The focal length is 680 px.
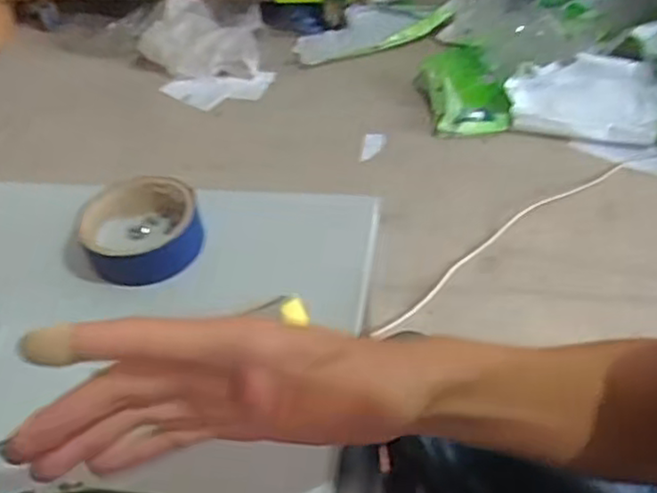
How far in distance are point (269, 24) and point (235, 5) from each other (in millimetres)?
146

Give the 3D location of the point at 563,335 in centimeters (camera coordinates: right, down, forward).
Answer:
(49.3, 18.6, 143.7)

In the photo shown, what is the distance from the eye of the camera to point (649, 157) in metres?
1.828

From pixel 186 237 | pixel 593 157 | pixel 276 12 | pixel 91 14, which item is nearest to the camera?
pixel 186 237

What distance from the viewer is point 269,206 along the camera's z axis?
56.5 centimetres

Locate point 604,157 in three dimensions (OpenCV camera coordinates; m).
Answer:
(0.743, -0.241, 1.844)

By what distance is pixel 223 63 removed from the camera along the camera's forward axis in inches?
85.87

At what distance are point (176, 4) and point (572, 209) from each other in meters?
1.422

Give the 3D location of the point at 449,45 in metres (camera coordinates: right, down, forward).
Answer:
(0.419, -0.697, 2.376)

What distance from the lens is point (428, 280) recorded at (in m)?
1.450

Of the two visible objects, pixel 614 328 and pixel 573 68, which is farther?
pixel 573 68

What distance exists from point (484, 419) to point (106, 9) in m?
2.476

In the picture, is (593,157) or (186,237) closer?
(186,237)

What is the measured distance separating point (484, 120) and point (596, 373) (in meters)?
1.600

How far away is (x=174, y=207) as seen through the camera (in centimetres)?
55.0

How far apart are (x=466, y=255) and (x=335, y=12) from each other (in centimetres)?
125.1

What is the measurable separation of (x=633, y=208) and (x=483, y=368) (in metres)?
1.482

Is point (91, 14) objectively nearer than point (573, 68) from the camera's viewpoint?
No

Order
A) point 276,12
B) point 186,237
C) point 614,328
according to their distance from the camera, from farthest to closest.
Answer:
point 276,12, point 614,328, point 186,237

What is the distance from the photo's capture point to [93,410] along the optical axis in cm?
28.1

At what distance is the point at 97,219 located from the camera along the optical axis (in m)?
0.539

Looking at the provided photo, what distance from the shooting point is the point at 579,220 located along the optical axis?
5.274 feet

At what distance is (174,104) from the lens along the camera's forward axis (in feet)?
6.984
